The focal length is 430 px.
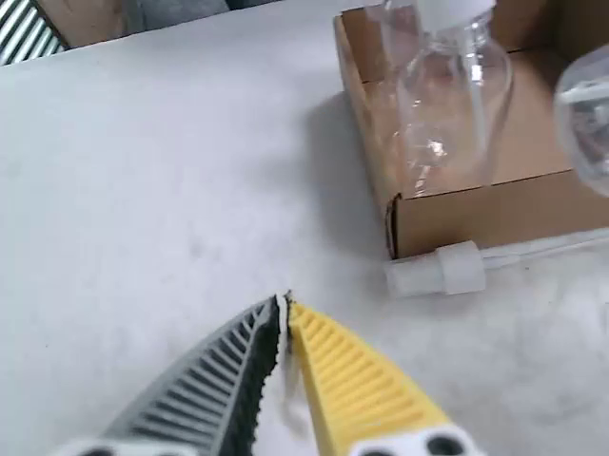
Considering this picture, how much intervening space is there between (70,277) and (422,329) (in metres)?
0.212

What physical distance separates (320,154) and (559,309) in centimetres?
16.8

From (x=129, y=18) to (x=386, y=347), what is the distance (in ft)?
1.440

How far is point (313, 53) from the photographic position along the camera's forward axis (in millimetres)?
366

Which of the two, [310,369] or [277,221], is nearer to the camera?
[310,369]

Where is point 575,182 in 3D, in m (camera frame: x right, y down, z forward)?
(0.123, -0.021, 0.199)

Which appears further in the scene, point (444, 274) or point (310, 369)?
point (444, 274)

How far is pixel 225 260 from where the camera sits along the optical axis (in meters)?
0.256

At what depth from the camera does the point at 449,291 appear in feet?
0.694

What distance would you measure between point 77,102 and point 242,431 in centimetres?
38.9

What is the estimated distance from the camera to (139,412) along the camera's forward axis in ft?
0.278

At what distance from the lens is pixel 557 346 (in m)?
0.194

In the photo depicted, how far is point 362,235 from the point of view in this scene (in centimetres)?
24.9

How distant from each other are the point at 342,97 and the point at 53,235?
0.741 ft

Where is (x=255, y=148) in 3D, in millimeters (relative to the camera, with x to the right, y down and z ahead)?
(-38, -58, 309)

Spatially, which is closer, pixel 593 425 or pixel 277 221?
pixel 593 425

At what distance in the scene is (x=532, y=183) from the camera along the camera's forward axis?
196 millimetres

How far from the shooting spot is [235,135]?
1.057 feet

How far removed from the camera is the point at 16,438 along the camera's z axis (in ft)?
0.701

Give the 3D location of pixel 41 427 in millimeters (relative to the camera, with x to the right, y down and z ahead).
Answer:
(-133, 100, 214)

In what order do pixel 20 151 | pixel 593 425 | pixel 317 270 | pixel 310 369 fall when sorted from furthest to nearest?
pixel 20 151
pixel 317 270
pixel 593 425
pixel 310 369

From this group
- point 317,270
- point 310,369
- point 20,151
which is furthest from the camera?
point 20,151
